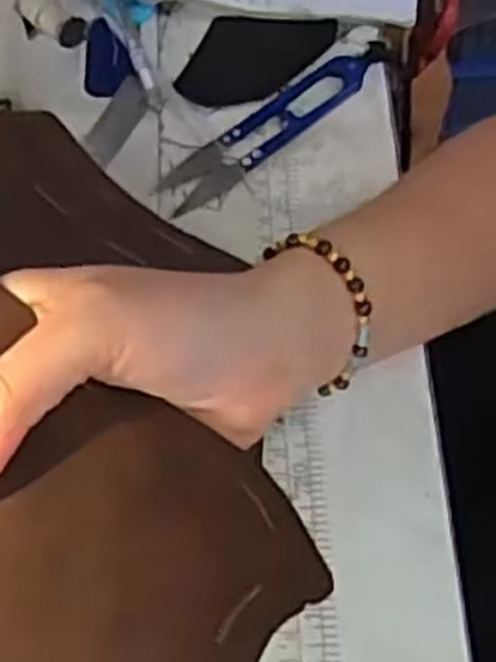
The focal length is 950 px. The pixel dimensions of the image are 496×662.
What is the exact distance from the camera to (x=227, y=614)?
0.24m

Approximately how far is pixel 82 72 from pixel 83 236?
0.10 metres

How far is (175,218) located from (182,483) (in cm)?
22.0

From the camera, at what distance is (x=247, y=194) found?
44.7cm

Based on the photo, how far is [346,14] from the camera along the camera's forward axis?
471 millimetres

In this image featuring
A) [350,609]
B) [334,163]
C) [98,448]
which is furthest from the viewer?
[334,163]

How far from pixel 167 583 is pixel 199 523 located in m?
0.02

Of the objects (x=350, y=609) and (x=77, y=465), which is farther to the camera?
(x=350, y=609)

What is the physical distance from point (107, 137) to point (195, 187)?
0.06 metres

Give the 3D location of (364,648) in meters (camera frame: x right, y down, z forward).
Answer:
(0.043, 0.116, 0.370)

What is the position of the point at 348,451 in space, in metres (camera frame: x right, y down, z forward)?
(0.041, 0.049, 0.400)

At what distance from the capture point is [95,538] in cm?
23.3

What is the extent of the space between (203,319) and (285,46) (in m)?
0.27

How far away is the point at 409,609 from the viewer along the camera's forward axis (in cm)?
37.6

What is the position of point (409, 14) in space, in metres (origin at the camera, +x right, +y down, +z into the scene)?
(0.082, -0.160, 0.471)

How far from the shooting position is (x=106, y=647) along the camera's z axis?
0.22 m

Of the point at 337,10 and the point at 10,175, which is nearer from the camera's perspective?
the point at 10,175

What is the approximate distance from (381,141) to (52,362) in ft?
0.86

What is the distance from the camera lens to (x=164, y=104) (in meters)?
0.47

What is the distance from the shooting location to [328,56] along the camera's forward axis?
46.3 centimetres

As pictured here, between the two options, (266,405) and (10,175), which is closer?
(266,405)

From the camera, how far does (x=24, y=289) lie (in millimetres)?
257

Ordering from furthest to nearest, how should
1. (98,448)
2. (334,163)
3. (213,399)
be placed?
(334,163), (213,399), (98,448)
